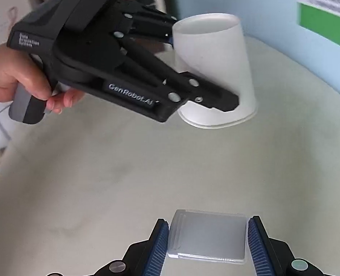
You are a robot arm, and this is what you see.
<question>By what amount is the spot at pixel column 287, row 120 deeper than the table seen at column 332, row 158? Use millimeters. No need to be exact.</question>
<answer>63 millimeters</answer>
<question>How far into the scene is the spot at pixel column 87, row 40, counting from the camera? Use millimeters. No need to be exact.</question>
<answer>120 millimeters</answer>
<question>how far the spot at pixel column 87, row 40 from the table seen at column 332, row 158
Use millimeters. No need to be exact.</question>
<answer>267 millimeters</answer>
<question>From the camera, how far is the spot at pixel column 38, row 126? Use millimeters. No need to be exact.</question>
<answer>449 millimeters</answer>
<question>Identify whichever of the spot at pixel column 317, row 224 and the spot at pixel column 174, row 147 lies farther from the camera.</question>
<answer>The spot at pixel column 174, row 147</answer>
